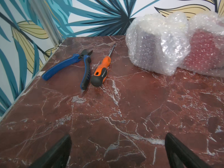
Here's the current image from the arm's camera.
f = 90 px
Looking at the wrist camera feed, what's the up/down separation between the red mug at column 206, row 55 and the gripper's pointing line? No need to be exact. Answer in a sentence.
Looking through the wrist camera, the vertical separation between the gripper's forward line and the red mug at column 206, row 55 is 50 mm up.
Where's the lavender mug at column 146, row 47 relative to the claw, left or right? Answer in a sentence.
Aligning the TCP with the lavender mug at column 146, row 47 requires a shift to the right.
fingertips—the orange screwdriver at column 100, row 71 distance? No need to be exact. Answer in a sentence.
Measured from the fingertips, the orange screwdriver at column 100, row 71 is 147 mm away.
